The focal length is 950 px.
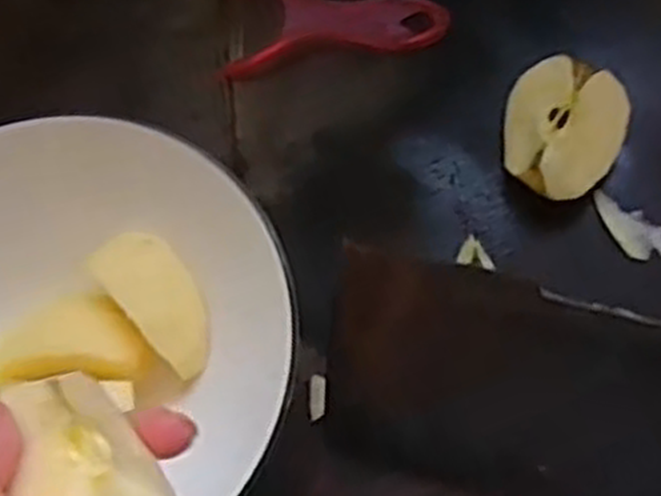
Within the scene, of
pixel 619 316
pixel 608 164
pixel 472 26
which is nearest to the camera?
pixel 619 316

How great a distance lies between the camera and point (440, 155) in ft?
1.573

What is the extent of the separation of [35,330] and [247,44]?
0.183 meters

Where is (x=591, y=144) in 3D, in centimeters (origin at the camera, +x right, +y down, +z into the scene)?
(12.3, -4.9, 44.4)

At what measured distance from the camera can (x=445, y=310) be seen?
0.367 meters

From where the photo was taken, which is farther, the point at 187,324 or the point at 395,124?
the point at 395,124

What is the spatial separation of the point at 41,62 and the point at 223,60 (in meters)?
0.092

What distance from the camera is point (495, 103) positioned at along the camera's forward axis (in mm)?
488

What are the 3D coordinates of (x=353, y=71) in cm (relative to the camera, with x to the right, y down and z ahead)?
(1.2, -9.3, 49.3)

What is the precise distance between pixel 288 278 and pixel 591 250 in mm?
161

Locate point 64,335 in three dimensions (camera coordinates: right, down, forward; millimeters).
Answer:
(-117, 38, 424)

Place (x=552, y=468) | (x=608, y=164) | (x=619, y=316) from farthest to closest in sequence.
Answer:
(x=608, y=164) > (x=552, y=468) > (x=619, y=316)

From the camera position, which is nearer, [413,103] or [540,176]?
[540,176]

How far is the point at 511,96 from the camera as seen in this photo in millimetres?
472

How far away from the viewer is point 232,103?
49.3cm

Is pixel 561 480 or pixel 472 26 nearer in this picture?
pixel 561 480

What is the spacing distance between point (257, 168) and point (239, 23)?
3.42 inches

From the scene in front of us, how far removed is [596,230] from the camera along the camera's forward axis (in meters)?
0.461

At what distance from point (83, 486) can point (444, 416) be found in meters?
0.185

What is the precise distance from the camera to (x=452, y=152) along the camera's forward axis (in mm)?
479

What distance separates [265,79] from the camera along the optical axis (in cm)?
49.4

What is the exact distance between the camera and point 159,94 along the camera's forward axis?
499 mm

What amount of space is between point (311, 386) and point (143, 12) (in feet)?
0.720
